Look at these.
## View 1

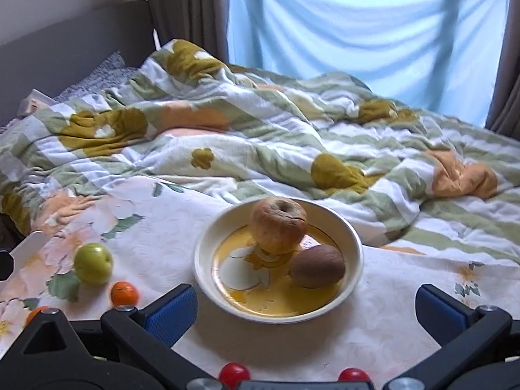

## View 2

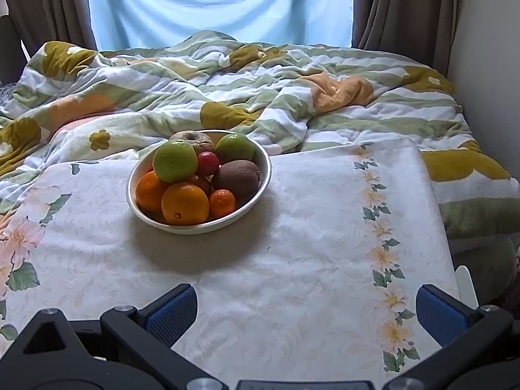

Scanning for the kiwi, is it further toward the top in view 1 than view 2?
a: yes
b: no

b

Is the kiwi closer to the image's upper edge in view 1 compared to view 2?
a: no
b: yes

a

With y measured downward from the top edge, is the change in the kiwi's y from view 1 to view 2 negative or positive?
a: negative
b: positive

a

